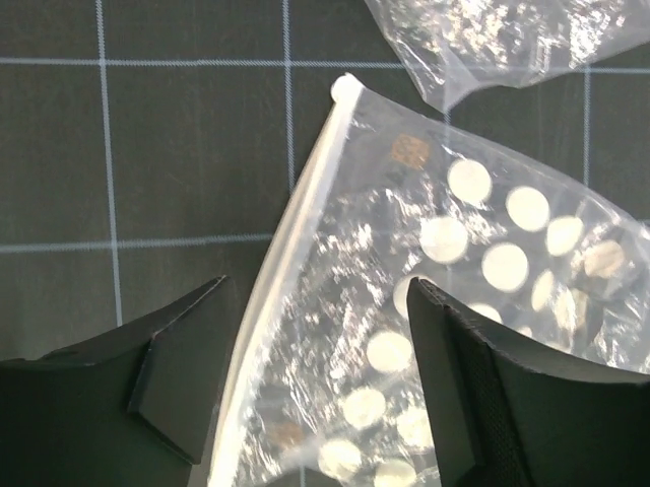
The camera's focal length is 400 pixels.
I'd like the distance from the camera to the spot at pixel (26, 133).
23 cm
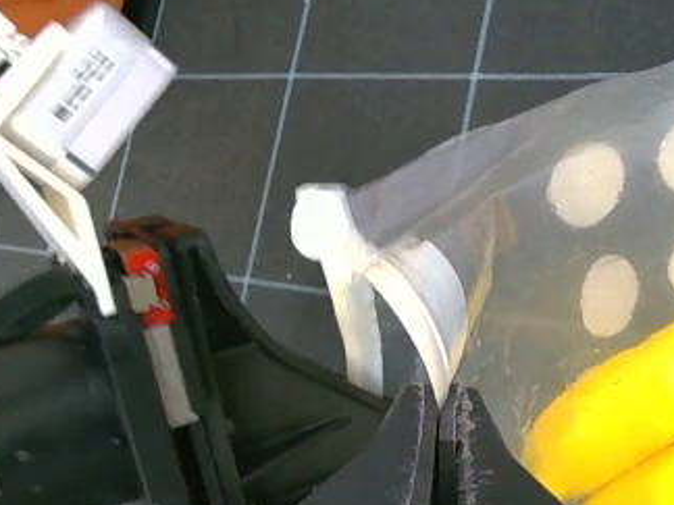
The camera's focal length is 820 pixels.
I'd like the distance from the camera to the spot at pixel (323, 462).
27 cm
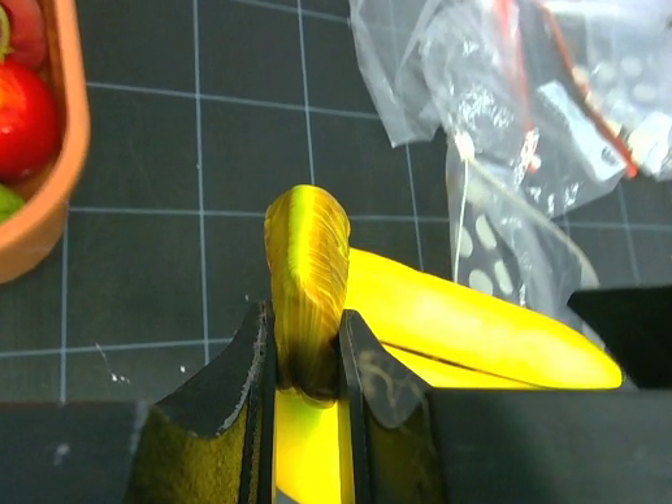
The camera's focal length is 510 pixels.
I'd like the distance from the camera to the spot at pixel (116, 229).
40 cm
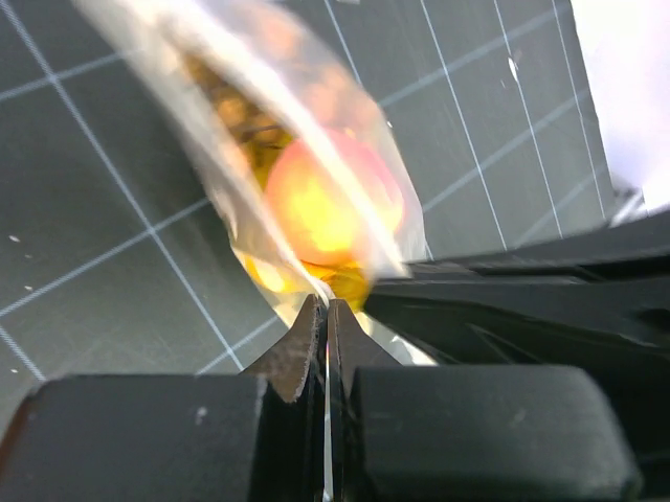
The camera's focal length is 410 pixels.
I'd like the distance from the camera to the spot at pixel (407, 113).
39 cm
